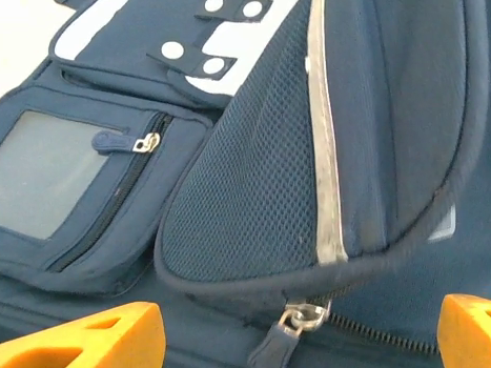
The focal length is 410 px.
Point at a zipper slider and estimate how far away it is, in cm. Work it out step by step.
Pixel: (106, 142)
Opposite edges: (91, 142), (159, 142)
Size in pixels = 159 - 91 = 68 px
Real size: about 4.2 cm
Depth = focal length * real size / size in pixels = 410 * 4.2 / 68 = 25.3 cm
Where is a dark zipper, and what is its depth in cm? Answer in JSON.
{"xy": [161, 121], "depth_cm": 24.8}
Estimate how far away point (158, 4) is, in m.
0.305
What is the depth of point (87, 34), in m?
0.294
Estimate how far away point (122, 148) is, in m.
0.237
